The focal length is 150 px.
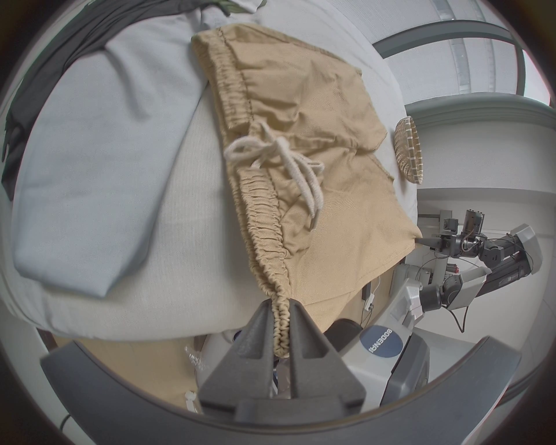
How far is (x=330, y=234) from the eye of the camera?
19.7cm

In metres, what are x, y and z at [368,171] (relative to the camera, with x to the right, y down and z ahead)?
(0.207, -0.117, 0.298)

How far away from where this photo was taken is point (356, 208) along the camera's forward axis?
26.2cm

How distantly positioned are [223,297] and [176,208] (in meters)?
0.103

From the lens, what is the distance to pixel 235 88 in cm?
11.4

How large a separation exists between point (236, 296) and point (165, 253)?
8.9cm

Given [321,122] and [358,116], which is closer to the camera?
[321,122]

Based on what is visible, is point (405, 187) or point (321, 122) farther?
point (405, 187)

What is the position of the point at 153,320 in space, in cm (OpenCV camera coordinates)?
(-12.2, 9.7, 10.5)

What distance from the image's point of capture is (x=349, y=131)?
0.748ft

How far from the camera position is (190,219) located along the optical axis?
12.6 cm

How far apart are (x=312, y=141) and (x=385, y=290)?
2.487 m

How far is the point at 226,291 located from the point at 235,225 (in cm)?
7.2

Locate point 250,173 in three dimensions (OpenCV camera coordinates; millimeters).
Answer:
(-23, -42, 125)

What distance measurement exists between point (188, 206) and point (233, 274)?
8.3cm

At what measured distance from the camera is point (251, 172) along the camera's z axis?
12.5 centimetres

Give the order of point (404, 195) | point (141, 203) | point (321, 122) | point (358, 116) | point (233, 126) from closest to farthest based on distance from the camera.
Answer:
1. point (141, 203)
2. point (233, 126)
3. point (321, 122)
4. point (358, 116)
5. point (404, 195)

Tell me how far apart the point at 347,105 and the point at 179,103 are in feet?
0.990

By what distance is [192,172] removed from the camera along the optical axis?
0.406 feet

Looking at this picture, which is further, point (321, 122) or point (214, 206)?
point (321, 122)

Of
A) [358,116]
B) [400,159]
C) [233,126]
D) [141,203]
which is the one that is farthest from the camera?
[400,159]

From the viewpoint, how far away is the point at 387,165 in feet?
1.249

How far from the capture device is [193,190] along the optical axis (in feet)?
0.412
